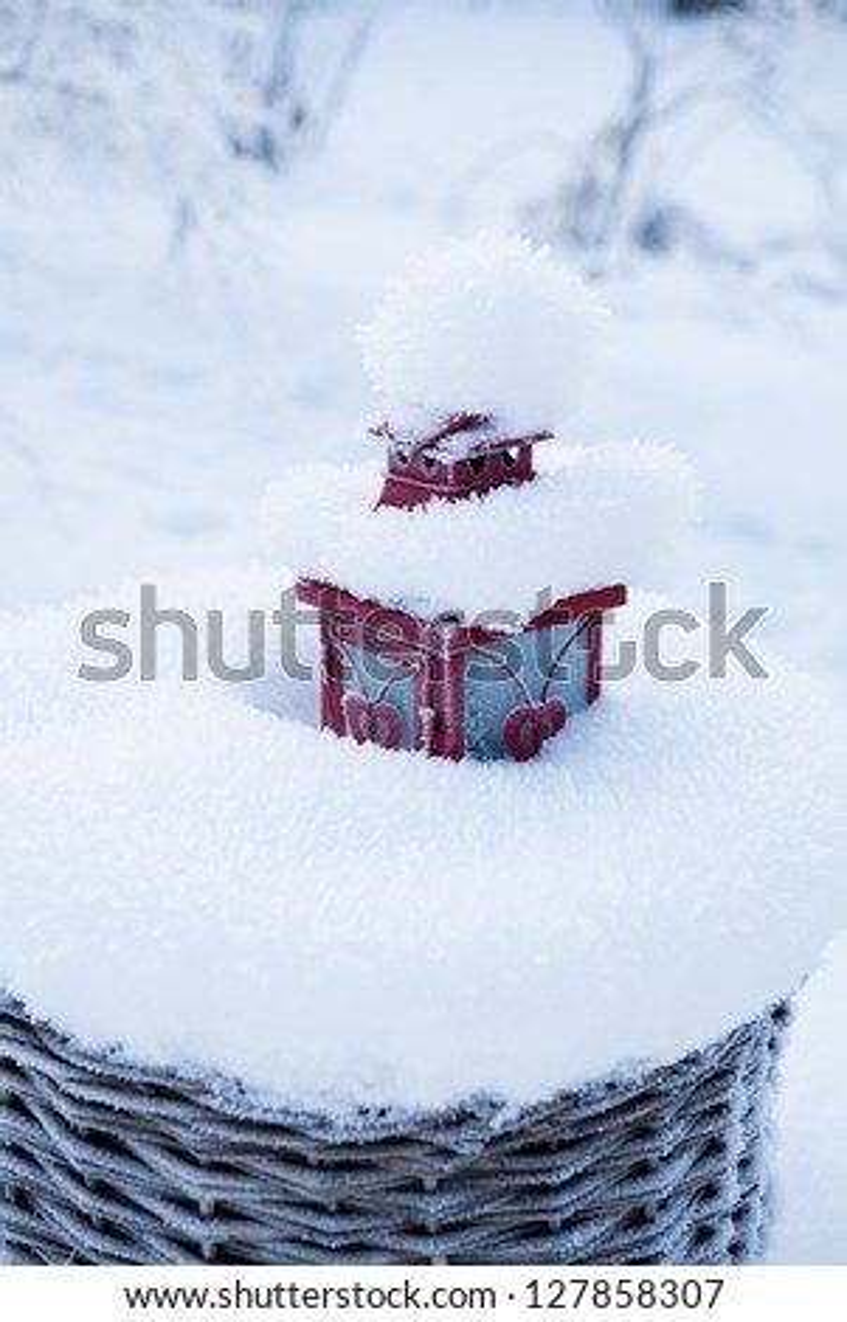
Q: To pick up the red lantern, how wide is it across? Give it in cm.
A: 12.0
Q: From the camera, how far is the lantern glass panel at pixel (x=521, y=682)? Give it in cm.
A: 97.4
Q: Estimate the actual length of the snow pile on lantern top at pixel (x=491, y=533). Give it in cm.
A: 16.2
